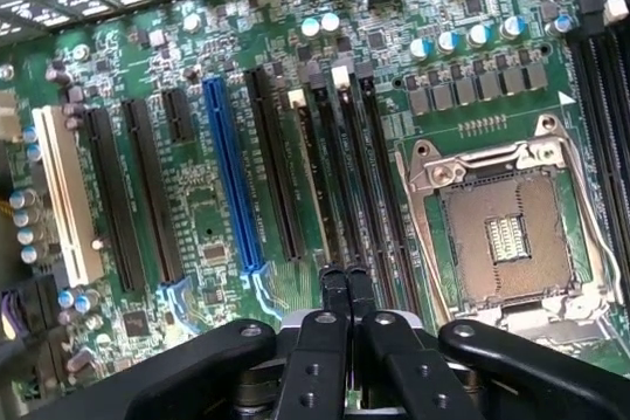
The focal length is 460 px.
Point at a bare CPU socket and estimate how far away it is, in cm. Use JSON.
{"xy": [509, 231], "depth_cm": 20.5}
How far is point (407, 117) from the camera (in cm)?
21.0
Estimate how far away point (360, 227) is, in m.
0.21
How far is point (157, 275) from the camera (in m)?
0.23
